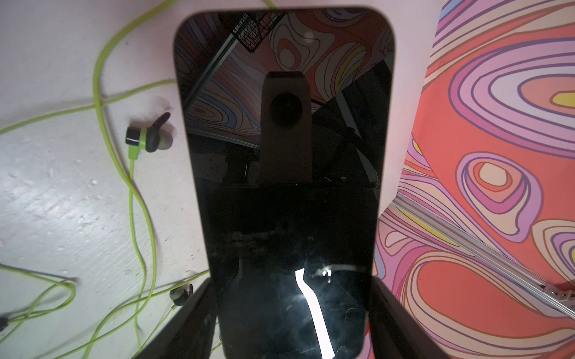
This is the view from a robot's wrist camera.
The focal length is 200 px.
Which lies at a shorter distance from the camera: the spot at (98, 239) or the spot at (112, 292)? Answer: spot at (98, 239)
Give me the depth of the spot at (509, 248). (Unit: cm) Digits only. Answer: 54.2
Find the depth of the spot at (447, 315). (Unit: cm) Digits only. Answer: 54.8
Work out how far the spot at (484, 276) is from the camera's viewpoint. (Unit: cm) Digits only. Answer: 57.2
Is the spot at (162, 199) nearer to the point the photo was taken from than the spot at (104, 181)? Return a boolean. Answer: False
